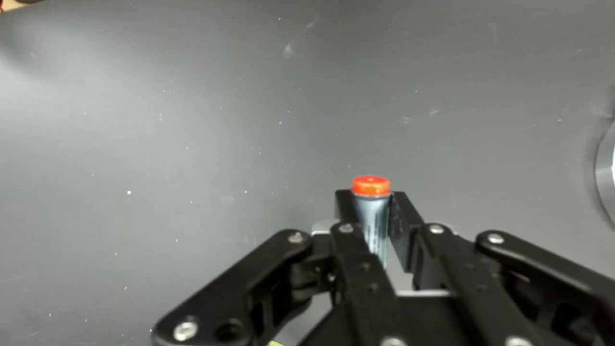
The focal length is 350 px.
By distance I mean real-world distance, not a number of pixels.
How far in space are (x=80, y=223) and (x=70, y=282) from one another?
0.048 metres

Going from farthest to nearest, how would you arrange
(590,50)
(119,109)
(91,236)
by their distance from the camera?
(590,50) > (119,109) > (91,236)

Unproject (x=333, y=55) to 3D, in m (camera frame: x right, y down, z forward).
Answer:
(0.023, -0.114, 0.335)

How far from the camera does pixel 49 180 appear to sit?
304 mm

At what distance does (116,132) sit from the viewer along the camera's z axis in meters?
0.315

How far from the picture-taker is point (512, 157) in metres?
0.318

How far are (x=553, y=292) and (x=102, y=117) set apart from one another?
34.5cm

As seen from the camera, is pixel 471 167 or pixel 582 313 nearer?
pixel 582 313

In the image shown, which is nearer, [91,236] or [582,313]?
[582,313]

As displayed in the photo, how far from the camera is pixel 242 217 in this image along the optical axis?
0.986 ft

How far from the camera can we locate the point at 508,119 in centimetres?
32.6

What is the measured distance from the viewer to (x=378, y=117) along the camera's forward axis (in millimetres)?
323

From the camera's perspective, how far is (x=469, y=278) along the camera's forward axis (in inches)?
3.69

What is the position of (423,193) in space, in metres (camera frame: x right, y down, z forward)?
(0.100, 0.017, 0.309)

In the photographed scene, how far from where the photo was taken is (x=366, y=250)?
114 mm

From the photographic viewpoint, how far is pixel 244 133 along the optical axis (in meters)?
0.317

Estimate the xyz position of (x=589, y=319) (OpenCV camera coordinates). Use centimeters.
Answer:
(7.5, 3.9, 9.4)

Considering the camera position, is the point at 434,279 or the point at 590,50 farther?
the point at 590,50

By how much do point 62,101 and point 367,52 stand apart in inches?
11.20

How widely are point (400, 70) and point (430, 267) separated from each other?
0.259 meters

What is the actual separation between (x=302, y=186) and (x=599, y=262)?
26.2 cm

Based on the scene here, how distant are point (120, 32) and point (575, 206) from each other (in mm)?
446

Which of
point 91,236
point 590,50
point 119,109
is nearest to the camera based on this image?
point 91,236
